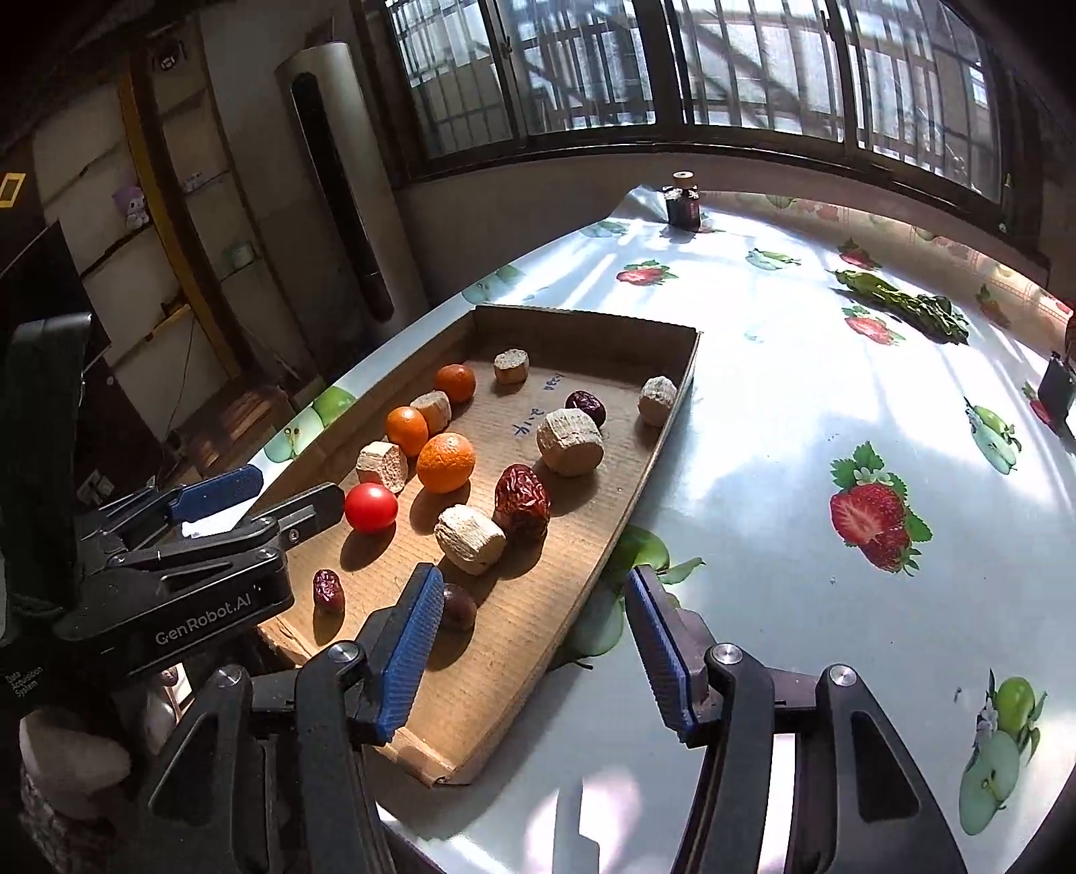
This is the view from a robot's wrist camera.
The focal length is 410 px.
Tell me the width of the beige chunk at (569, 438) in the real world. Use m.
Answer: It measures about 0.03 m.
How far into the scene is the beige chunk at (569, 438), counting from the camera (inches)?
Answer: Around 8 in.
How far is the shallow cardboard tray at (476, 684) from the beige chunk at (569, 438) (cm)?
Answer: roughly 13 cm
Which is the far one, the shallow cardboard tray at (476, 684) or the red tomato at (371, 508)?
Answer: The red tomato, by depth.
